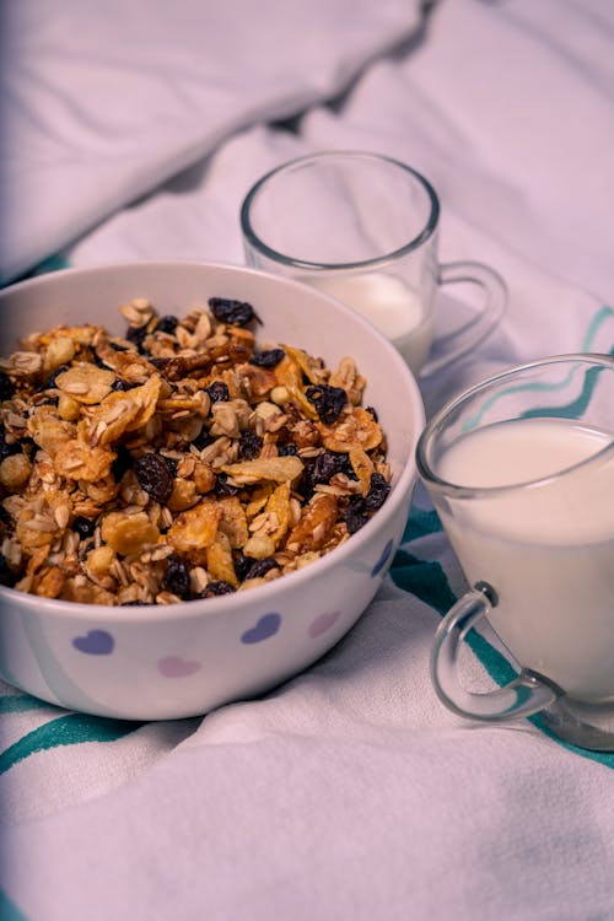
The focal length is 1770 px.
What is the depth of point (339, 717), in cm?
55.6
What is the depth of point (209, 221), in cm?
77.5
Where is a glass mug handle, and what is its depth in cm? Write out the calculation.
Pixel: (488, 701)
Edge pixels: (445, 617), (517, 718)
Apparent size = √((517 - 445)² + (718 - 617)²) = 124 px
True size ≈ 3.8 cm
Depth = focal length × true size / apparent size = 1770 × 3.8 / 124 = 54.2 cm
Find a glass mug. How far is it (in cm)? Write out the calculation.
Pixel: (366, 247)
Edge pixels: (265, 176), (486, 333)
Apparent size = √((486 - 265)² + (333 - 176)²) = 271 px
True size ≈ 11.0 cm
Depth = focal length × true size / apparent size = 1770 × 11.0 / 271 = 71.8 cm
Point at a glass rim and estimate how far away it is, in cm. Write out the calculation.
Pixel: (338, 265)
Edge pixels: (240, 216), (439, 206)
Apparent size = √((439 - 240)² + (216 - 206)²) = 199 px
True size ≈ 7.6 cm
Depth = focal length × true size / apparent size = 1770 × 7.6 / 199 = 67.6 cm
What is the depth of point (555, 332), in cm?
71.5
